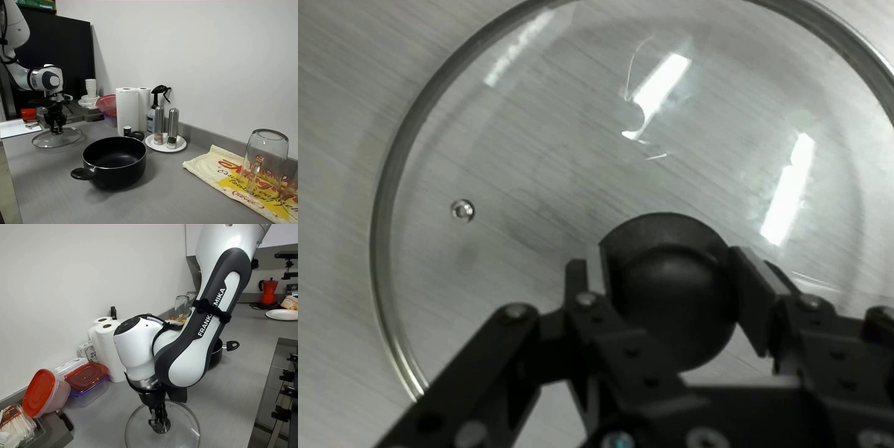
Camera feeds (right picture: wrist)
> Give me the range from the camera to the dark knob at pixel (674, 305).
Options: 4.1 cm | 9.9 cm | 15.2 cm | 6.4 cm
15.2 cm
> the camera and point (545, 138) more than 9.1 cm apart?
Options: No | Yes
Yes
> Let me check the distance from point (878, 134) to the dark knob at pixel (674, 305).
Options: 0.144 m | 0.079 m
0.144 m
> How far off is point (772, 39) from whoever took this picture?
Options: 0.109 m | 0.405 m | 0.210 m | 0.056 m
0.210 m
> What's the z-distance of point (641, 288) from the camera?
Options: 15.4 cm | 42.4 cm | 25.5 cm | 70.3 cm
15.4 cm
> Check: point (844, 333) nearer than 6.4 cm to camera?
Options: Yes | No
No
